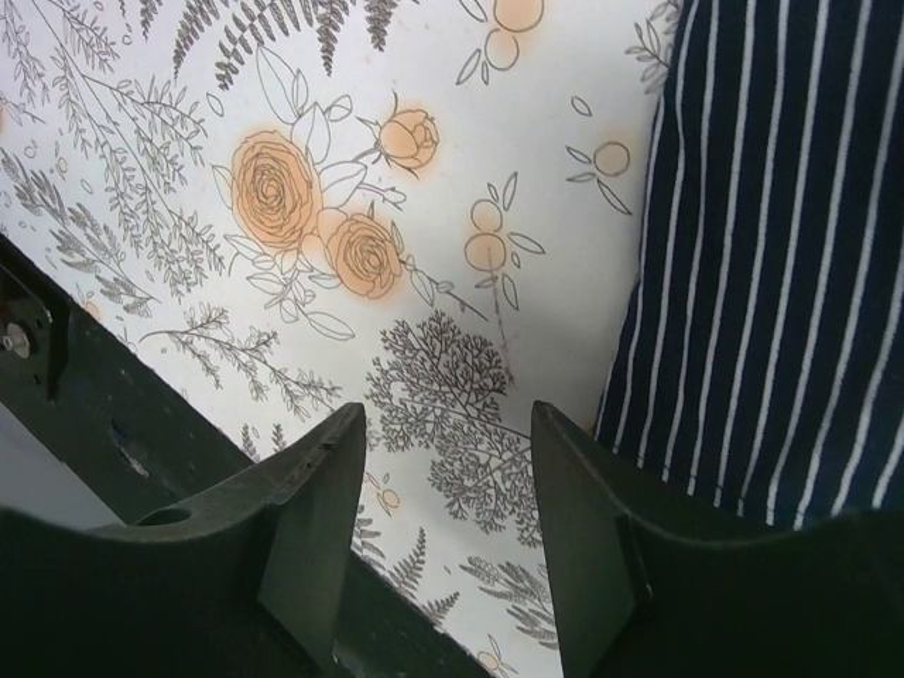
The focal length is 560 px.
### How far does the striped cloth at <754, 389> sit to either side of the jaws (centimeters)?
7.2cm right

